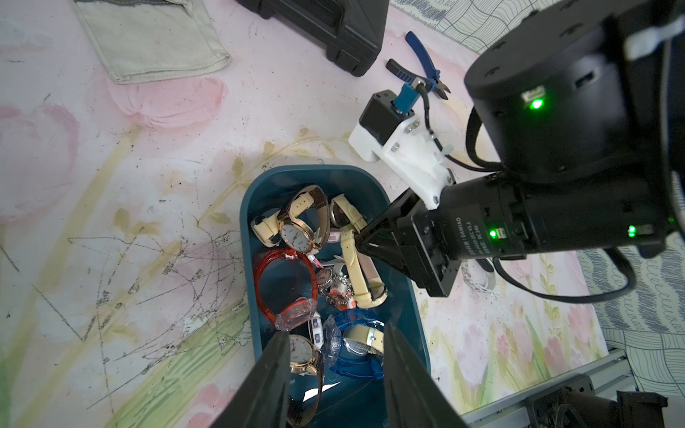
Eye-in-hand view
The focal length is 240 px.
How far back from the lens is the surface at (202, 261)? 0.237 meters or so.
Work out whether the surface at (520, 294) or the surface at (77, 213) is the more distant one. The surface at (520, 294) is deeper.
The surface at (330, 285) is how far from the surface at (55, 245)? Approximately 0.237 meters.
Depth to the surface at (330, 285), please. The depth is 0.262 meters.
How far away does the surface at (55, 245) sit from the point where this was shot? Looks like 0.194 meters.
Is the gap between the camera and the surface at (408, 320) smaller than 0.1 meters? no
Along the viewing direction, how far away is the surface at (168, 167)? Close to 0.247 meters.
